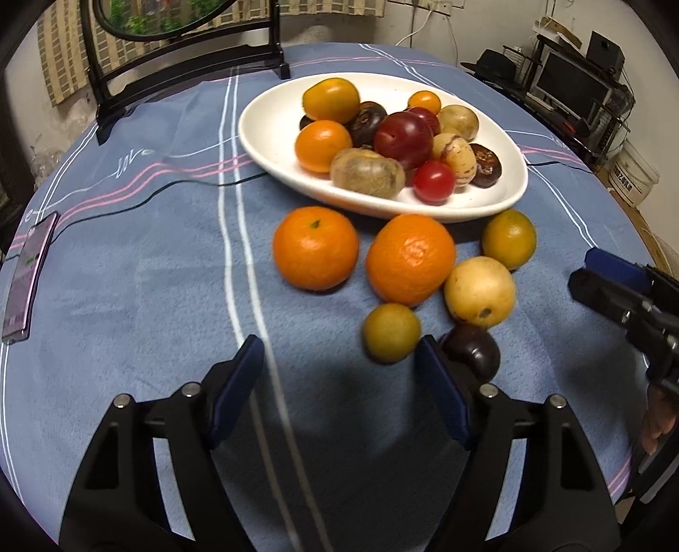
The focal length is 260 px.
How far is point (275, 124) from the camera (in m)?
0.209
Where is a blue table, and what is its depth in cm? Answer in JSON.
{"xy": [127, 271], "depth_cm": 13.4}
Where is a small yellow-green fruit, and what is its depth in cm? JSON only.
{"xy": [391, 333], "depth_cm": 10.6}
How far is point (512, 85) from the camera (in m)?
0.756
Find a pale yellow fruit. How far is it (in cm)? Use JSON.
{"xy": [481, 287], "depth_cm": 10.8}
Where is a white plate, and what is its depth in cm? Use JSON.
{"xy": [271, 140], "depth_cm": 19.5}
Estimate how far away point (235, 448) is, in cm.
9.1
